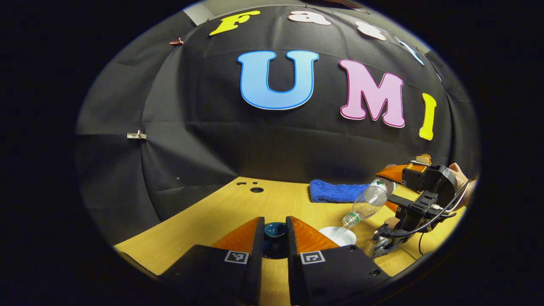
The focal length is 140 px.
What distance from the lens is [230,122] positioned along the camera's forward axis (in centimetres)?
52.2

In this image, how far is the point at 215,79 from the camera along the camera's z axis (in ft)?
1.517

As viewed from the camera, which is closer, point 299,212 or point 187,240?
point 187,240

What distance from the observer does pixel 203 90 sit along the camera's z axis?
484mm

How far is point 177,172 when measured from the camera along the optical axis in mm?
538

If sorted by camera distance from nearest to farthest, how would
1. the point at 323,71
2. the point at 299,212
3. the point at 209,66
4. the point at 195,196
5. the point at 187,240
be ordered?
1. the point at 187,240
2. the point at 299,212
3. the point at 323,71
4. the point at 209,66
5. the point at 195,196

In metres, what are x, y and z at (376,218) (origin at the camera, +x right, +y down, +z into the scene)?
(0.305, 0.212, 0.262)

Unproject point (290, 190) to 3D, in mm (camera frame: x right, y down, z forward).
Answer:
(74, 166, 529)

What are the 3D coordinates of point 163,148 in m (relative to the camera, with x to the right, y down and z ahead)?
(-0.513, -0.034, 0.485)

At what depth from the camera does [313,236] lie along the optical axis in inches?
3.62

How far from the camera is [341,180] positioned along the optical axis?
1.734ft

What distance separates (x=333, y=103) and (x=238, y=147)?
435 millimetres

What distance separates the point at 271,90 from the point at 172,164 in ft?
1.904

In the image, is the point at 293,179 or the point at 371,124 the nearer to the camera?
the point at 371,124

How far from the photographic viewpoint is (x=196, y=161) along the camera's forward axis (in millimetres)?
581

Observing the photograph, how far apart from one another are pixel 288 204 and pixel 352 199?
226 millimetres

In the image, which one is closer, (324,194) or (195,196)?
(324,194)

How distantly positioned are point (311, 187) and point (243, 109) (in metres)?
0.444

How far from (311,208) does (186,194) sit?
1.915 ft

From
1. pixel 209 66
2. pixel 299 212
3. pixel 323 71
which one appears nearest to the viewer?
pixel 299 212

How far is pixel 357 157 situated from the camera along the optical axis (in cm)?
47.6

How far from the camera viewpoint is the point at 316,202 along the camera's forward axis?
414 millimetres

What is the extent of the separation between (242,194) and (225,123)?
0.330 metres
